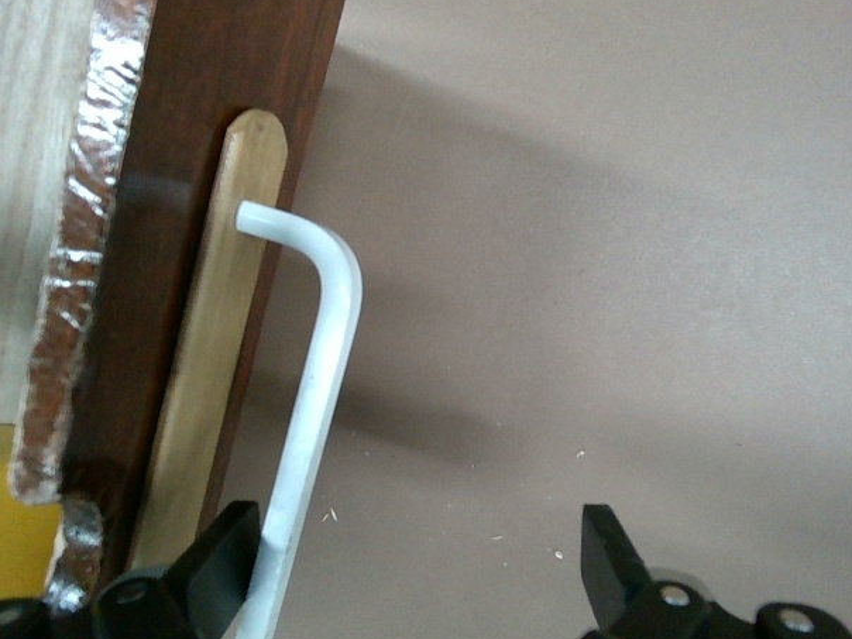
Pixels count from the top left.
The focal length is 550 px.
Q1. Distance and direction, both horizontal and vertical, from the gripper's aim to the handle at column 318, row 391?
a: left: 2.2 centimeters / up: 5.0 centimeters b: right: 2.2 centimeters / down: 5.0 centimeters c: left: 2.2 centimeters / down: 5.0 centimeters d: right: 2.2 centimeters / up: 5.0 centimeters
A1. a

Q2. What's the lateral misalignment of the block at column 21, row 525 relative to the jaws?
a: left: 12.1 centimeters b: right: 12.1 centimeters
A2. a

